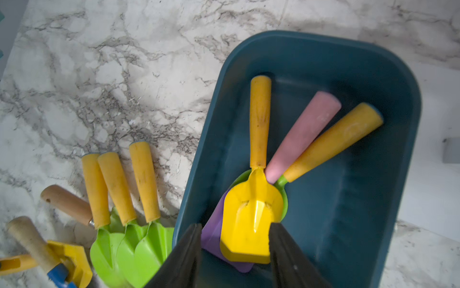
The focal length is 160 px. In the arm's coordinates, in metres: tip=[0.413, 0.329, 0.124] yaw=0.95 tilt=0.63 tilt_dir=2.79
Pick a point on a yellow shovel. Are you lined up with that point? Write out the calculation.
Yellow shovel: at (251, 219)
Spot straight below the gripper: (245, 206)
Error right in the picture: about 0.006 m
Error up in the picture: about -0.013 m
Picture right, in the arm's axes = (cos(yaw), sin(yaw)) = (cos(0.95), sin(0.95)) = (0.582, 0.813)
Picture up, in the arm's axes = (-sin(yaw), cos(yaw)) = (-0.813, 0.582)
Move = error right * picture right + error up * picture up = 0.006 * (0.582, 0.813) + (-0.013) * (-0.813, 0.582) = (0.014, -0.003) m
New position = tip + move = (0.413, 0.329) + (0.014, -0.003) = (0.427, 0.326) m
Distance to move = sqrt(0.014^2 + (-0.003)^2) = 0.014 m
Lined up (within 0.02 m)? 0.014 < 0.02, so yes
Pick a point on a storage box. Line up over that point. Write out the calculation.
Storage box: at (373, 199)
Spot straight below the gripper: (245, 206)
Error right in the picture: about 0.109 m
Error up in the picture: about 0.012 m
Picture right, in the arm's axes = (cos(yaw), sin(yaw)) = (cos(0.95), sin(0.95)) = (0.582, 0.813)
Picture up, in the arm's axes = (-sin(yaw), cos(yaw)) = (-0.813, 0.582)
Move = error right * picture right + error up * picture up = 0.109 * (0.582, 0.813) + 0.012 * (-0.813, 0.582) = (0.054, 0.096) m
New position = tip + move = (0.413, 0.329) + (0.054, 0.096) = (0.467, 0.425) m
Distance to move = sqrt(0.054^2 + 0.096^2) = 0.110 m
Lined up already (within 0.02 m)? 0.110 >= 0.02, so no
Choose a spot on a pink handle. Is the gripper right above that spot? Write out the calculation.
Pink handle: at (303, 134)
Spot straight below the gripper: (245, 206)
Error right in the picture: about 0.058 m
Error up in the picture: about 0.066 m
Picture right, in the arm's axes = (cos(yaw), sin(yaw)) = (cos(0.95), sin(0.95)) = (0.582, 0.813)
Picture up, in the arm's axes = (-sin(yaw), cos(yaw)) = (-0.813, 0.582)
Move = error right * picture right + error up * picture up = 0.058 * (0.582, 0.813) + 0.066 * (-0.813, 0.582) = (-0.020, 0.086) m
New position = tip + move = (0.413, 0.329) + (-0.020, 0.086) = (0.393, 0.415) m
Distance to move = sqrt((-0.020)^2 + 0.086^2) = 0.088 m
Lined up (within 0.02 m)? 0.088 >= 0.02, so no
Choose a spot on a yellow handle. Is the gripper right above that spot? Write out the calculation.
Yellow handle: at (334, 142)
Spot straight below the gripper: (245, 206)
Error right in the picture: about 0.086 m
Error up in the picture: about 0.059 m
Picture right, in the arm's axes = (cos(yaw), sin(yaw)) = (cos(0.95), sin(0.95)) = (0.582, 0.813)
Picture up, in the arm's axes = (-sin(yaw), cos(yaw)) = (-0.813, 0.582)
Move = error right * picture right + error up * picture up = 0.086 * (0.582, 0.813) + 0.059 * (-0.813, 0.582) = (0.002, 0.104) m
New position = tip + move = (0.413, 0.329) + (0.002, 0.104) = (0.415, 0.433) m
Distance to move = sqrt(0.002^2 + 0.104^2) = 0.104 m
Lined up (within 0.02 m)? 0.104 >= 0.02, so no
